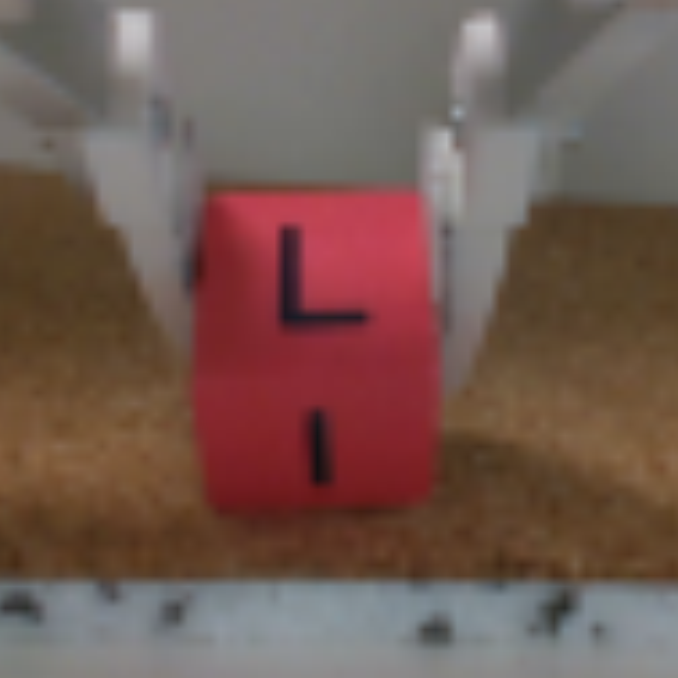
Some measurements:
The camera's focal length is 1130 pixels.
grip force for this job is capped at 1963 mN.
Q1. is pixel column 317, row 123 further away than 180 millimetres from cam
A1. Yes

Q2. Tell me the distance from the camera to the pink block at column 317, row 349. [mm] Roughly is fine.
A2. Roughly 167 millimetres

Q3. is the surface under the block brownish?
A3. yes

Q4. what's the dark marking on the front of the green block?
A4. the block is pinkish red, not green

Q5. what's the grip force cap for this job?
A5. 1963 mN

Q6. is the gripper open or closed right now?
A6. it's partly open, with its fingers apart on either side of a block.

Q7. Say the depth of pixel column 91, row 349. [mm] Roughly is fine.
A7. Roughly 235 millimetres

Q8. Depth of pixel column 263, row 468 from the viewer (mm)? Roughly is fine.
A8. Roughly 172 millimetres

